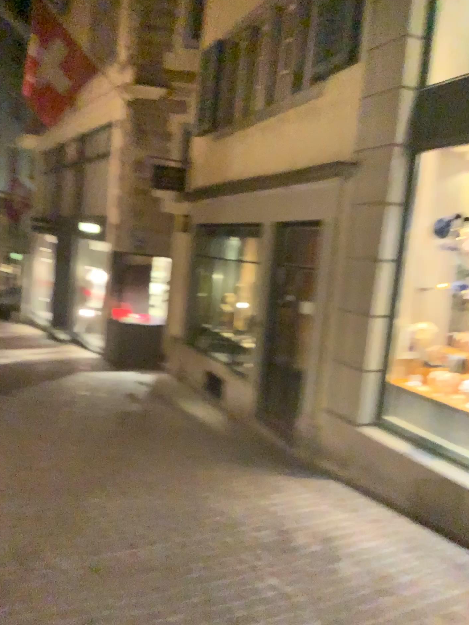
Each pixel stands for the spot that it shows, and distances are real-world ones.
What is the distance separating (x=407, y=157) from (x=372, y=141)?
35 centimetres

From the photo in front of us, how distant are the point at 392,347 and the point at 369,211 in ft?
3.89

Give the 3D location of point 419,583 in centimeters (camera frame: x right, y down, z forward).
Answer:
(106, 155, 308)

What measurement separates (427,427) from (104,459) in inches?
111

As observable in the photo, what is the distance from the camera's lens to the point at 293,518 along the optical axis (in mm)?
3841

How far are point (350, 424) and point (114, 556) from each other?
2342 mm

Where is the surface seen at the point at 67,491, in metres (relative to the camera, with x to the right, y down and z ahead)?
(-1.29, 1.38, 4.14)

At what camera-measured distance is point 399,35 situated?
4357mm

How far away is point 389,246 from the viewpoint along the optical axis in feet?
14.6

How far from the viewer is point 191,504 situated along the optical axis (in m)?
4.00

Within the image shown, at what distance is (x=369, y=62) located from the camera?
4.58 m

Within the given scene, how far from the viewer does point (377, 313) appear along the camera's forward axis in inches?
180

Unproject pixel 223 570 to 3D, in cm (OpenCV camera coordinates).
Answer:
(-6, 149, 311)

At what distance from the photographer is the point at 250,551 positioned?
335 centimetres

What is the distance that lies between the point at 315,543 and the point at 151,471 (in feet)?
5.49

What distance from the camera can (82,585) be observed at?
2.88m

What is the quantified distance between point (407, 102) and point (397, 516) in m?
3.25

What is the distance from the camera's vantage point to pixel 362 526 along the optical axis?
12.4 feet
